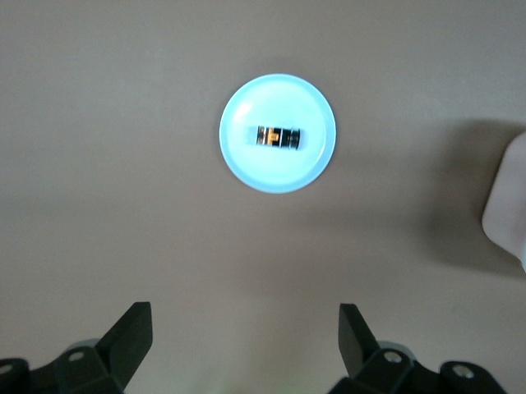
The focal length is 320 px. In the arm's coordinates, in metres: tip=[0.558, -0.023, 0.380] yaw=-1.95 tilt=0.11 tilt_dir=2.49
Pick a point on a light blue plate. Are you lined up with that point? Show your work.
Light blue plate: pixel (274, 100)
Spot straight below the gripper: (266, 193)
Gap right in the image ≈ 0.016 m
Gap up in the image ≈ 0.149 m
Image right, in the arm's axes = (cos(yaw), sin(yaw)) = (cos(-1.95), sin(-1.95)) = (-0.370, -0.929)
Image up, in the arm's axes = (-sin(yaw), cos(yaw)) = (0.929, -0.370)
Move = gap right × image right + gap up × image up = 0.016 × (-0.370, -0.929) + 0.149 × (0.929, -0.370) = (0.133, -0.070) m
Goal = tip + move = (0.558, -0.023) + (0.133, -0.070) = (0.691, -0.093) m
Distance to move = √(0.133² + (-0.070)²) = 0.150 m
Lined up (within 0.02 m)? 0.150 ≥ 0.02, so no
